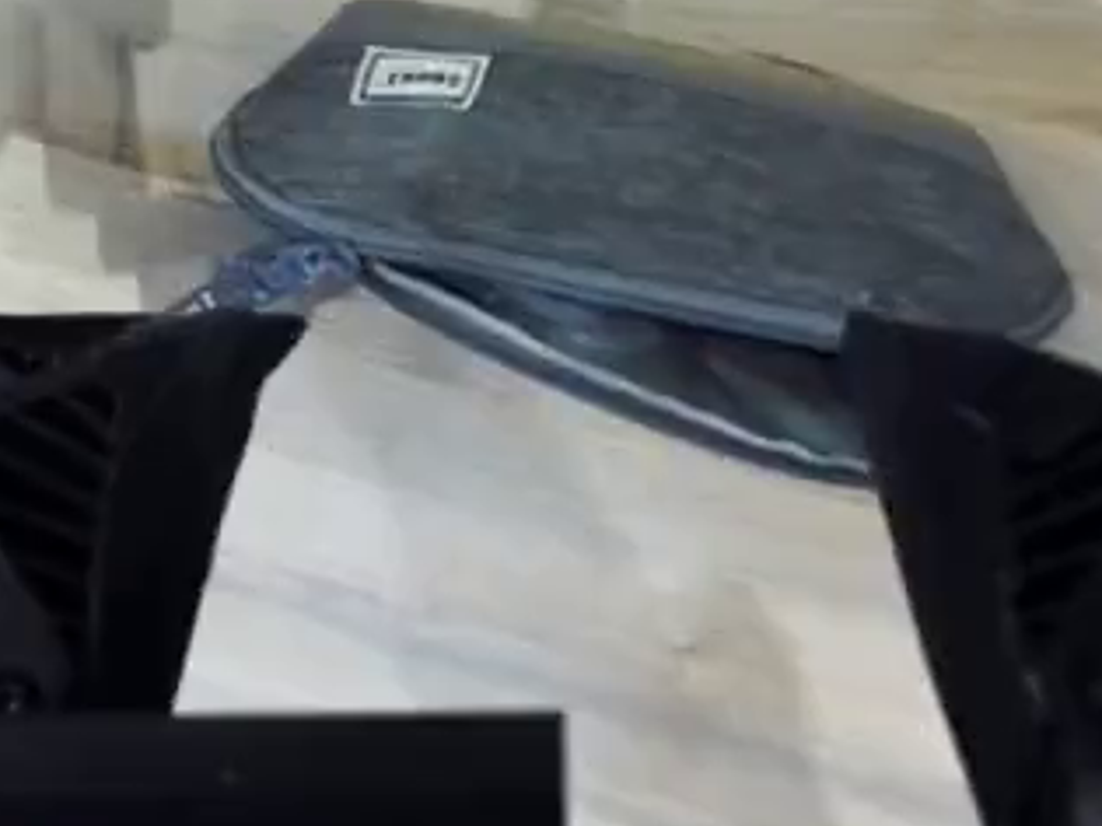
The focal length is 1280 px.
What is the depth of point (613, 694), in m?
0.463
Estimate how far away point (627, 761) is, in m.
0.471
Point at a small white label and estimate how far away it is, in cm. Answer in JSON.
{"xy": [425, 78], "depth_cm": 35.5}
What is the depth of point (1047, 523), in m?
0.134
